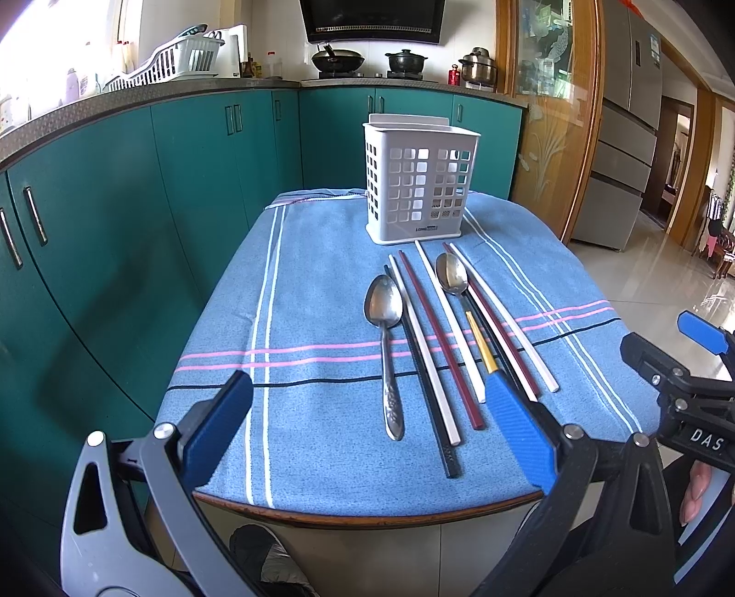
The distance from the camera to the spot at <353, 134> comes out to 137.3 cm.
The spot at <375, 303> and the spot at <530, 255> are 26.1 cm apart.
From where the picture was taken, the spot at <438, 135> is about 29.8 cm away.
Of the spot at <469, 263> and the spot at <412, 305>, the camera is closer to the spot at <412, 305>.
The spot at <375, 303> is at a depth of 26.8 cm.
